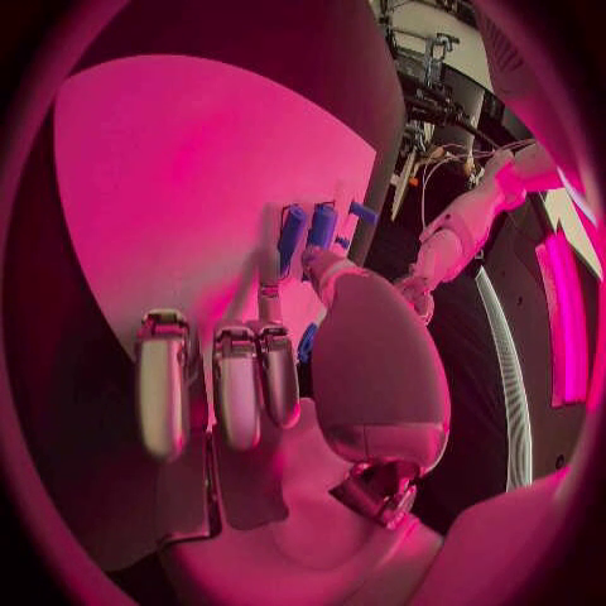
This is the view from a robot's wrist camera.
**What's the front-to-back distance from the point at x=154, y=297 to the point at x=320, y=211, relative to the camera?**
67 mm

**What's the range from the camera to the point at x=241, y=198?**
96 mm

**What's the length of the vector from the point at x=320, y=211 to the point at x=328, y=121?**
76 mm

